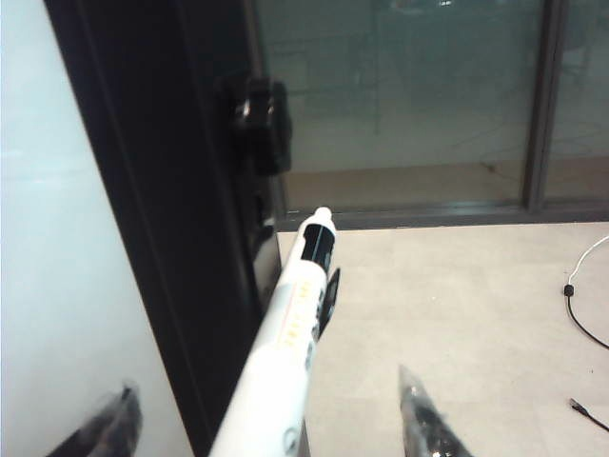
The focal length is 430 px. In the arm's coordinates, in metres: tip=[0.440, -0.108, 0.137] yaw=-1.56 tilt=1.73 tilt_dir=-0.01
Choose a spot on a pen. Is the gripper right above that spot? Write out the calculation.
Pen: pixel (290, 353)
Spot straight below the gripper: (269, 395)
Offset right in the image ≈ 0.005 m
Offset up in the image ≈ 0.003 m
Image right, in the arm's axes = (cos(yaw), sin(yaw)) = (cos(-1.56), sin(-1.56)) = (0.011, -1.000)
Image up, in the arm's axes = (-sin(yaw), cos(yaw)) = (1.000, 0.011)
Move = offset right · image right + offset up · image up = 0.005 · (0.011, -1.000) + 0.003 · (1.000, 0.011) = (0.003, -0.005) m
Goal = tip + move = (0.440, -0.108) + (0.003, -0.005) = (0.443, -0.113) m
Distance to move = √(0.003² + (-0.005)²) = 0.006 m
Lined up (within 0.02 m)? 0.006 < 0.02, so yes
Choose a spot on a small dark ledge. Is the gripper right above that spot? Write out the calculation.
Small dark ledge: pixel (330, 298)
Spot straight below the gripper: (269, 395)
Offset right in the image ≈ 0.014 m
Offset up in the image ≈ 0.032 m
Image right, in the arm's axes = (cos(yaw), sin(yaw)) = (cos(-1.56), sin(-1.56)) = (0.011, -1.000)
Image up, in the arm's axes = (-sin(yaw), cos(yaw)) = (1.000, 0.011)
Move = offset right · image right + offset up · image up = 0.014 · (0.011, -1.000) + 0.032 · (1.000, 0.011) = (0.032, -0.014) m
Goal = tip + move = (0.440, -0.108) + (0.032, -0.014) = (0.472, -0.122) m
Distance to move = √(0.032² + (-0.014)²) = 0.035 m
Lined up (within 0.02 m)? 0.035 ≥ 0.02, so no
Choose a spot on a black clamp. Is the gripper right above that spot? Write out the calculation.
Black clamp: pixel (258, 118)
Spot straight below the gripper: (269, 395)
Offset right in the image ≈ 0.002 m
Offset up in the image ≈ 0.020 m
Image right, in the arm's axes = (cos(yaw), sin(yaw)) = (cos(-1.56), sin(-1.56)) = (0.011, -1.000)
Image up, in the arm's axes = (-sin(yaw), cos(yaw)) = (1.000, 0.011)
Move = offset right · image right + offset up · image up = 0.002 · (0.011, -1.000) + 0.020 · (1.000, 0.011) = (0.020, -0.002) m
Goal = tip + move = (0.440, -0.108) + (0.020, -0.002) = (0.460, -0.110) m
Distance to move = √(0.020² + (-0.002)²) = 0.02010 m
Lined up (within 0.02 m)? 0.02010 ≥ 0.02, so no
